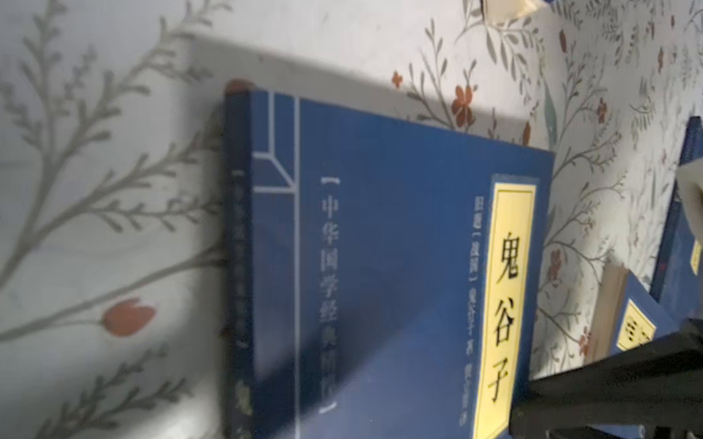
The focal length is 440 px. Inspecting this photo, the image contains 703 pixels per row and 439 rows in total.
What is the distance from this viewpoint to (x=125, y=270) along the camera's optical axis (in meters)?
0.081

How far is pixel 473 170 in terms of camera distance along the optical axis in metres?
0.129

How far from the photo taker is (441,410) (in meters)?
0.127

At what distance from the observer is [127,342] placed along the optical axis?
0.081 metres

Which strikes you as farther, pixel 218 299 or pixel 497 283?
pixel 497 283

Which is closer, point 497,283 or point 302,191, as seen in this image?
point 302,191

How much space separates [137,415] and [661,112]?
1.279ft

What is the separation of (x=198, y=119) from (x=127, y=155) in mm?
14

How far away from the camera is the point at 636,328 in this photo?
0.286 m

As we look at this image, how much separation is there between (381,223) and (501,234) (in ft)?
0.192

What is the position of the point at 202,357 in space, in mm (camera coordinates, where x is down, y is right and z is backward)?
(26, -29, -91)

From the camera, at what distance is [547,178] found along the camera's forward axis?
0.537 feet

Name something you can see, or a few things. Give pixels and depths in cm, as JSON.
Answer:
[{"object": "book", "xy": [386, 311], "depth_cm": 10.7}]

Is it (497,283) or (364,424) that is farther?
(497,283)

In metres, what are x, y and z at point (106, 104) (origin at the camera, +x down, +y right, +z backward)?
(-0.017, -0.039, -0.079)

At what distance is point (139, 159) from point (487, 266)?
0.329ft

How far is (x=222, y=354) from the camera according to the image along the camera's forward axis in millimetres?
93

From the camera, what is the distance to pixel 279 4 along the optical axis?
98mm
